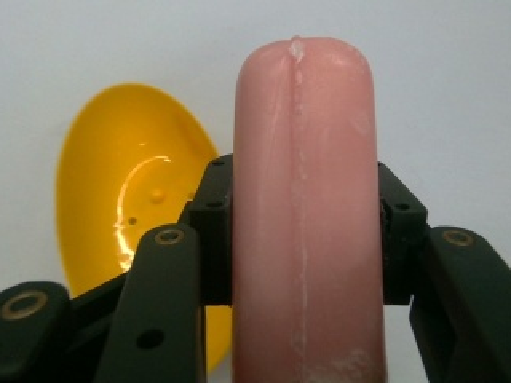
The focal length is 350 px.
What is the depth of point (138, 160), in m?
0.170
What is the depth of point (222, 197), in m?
0.085
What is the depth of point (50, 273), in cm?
18.6
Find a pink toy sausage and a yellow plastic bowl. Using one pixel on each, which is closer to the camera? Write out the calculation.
Pink toy sausage: pixel (304, 160), depth ≈ 7.5 cm
Yellow plastic bowl: pixel (131, 182), depth ≈ 17.0 cm
Depths: 7.5 < 17.0
Answer: pink toy sausage
